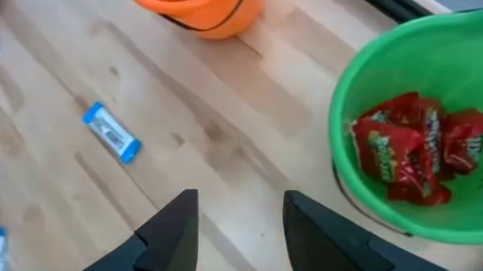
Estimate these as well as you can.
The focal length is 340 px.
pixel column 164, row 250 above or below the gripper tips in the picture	below
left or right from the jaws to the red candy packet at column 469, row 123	right
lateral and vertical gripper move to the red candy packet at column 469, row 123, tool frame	right 0.210m and down 0.026m
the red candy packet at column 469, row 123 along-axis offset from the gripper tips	0.190m
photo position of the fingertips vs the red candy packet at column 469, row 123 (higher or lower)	lower
